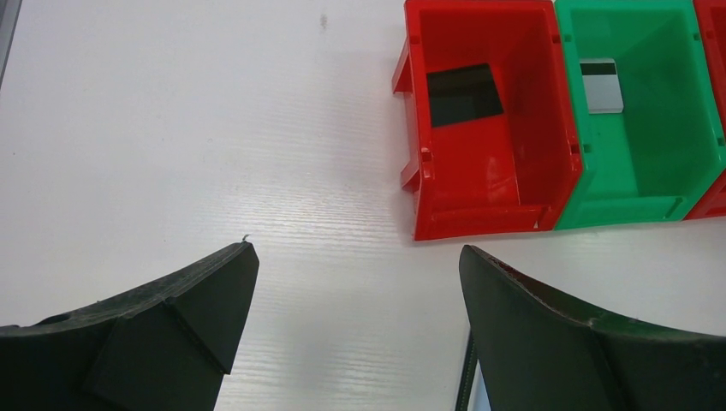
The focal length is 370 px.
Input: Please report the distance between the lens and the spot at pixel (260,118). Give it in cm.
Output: Approximately 32.8 centimeters.
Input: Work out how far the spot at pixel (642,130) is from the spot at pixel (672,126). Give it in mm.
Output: Approximately 29 millimeters.
